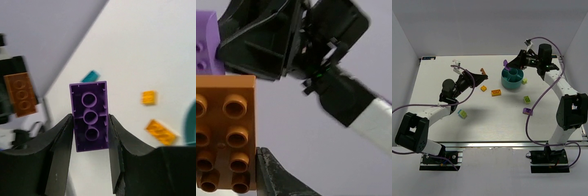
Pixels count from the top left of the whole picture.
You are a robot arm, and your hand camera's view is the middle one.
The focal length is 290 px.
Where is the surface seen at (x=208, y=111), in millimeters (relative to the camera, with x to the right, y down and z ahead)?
(-35, 6, 115)

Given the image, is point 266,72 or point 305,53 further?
point 305,53

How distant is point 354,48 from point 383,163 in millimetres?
297

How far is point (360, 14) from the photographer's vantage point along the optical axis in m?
0.378

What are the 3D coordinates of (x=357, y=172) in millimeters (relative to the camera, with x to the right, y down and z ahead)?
(160, 193, 780)

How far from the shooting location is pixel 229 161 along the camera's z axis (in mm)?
129

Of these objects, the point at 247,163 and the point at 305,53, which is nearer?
the point at 247,163

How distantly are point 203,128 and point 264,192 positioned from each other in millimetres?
40

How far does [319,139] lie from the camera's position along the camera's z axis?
2.551 ft

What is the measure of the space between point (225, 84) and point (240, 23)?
0.223 m

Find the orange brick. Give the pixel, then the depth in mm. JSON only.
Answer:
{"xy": [219, 132], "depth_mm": 122}

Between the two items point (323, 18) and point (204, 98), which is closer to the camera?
point (204, 98)

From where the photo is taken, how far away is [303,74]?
0.398 metres

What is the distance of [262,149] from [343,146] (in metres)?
0.663

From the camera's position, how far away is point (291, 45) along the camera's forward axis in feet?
1.035

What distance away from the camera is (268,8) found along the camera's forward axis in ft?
0.963

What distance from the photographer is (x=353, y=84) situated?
0.391 meters

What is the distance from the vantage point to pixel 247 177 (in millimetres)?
139
